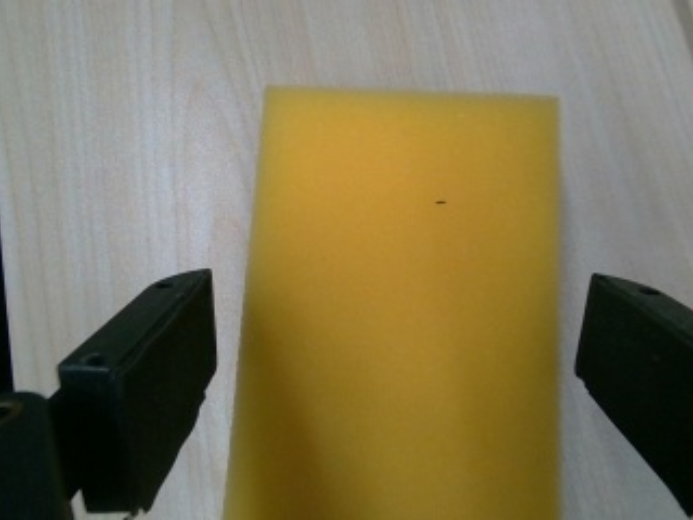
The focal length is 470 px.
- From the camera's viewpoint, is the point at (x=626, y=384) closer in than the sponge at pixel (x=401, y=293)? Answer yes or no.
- yes
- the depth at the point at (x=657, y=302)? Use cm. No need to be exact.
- around 7 cm
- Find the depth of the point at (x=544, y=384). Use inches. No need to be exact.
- around 4 in
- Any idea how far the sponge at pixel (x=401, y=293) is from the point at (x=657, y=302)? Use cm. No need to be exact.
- around 5 cm
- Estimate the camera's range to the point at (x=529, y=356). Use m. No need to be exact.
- around 0.10 m
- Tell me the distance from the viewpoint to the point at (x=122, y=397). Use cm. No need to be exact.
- around 6 cm
